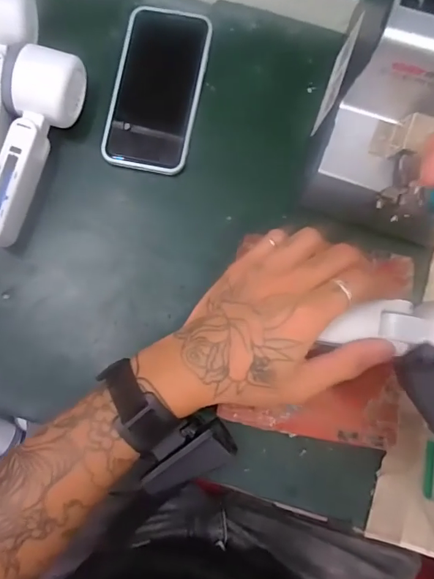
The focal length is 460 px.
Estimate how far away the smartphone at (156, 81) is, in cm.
40.4
